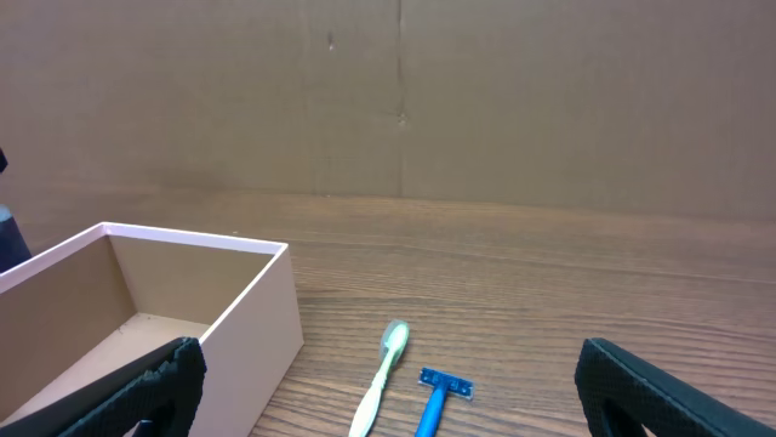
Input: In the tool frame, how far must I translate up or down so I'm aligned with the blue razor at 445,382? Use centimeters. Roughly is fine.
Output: 17 cm down
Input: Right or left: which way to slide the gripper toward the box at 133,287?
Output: Left
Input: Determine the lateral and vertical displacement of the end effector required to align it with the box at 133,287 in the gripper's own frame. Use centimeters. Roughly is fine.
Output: 25 cm left / 15 cm down
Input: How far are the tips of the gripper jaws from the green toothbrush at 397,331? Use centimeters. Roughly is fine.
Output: Roughly 25 cm
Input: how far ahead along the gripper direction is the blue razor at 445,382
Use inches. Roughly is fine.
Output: Roughly 6 in
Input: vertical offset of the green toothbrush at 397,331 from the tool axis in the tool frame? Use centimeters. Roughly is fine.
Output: 16 cm down
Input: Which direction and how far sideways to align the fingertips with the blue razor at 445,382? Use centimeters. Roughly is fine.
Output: 5 cm right
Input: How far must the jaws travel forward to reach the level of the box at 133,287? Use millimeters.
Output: Roughly 246 mm
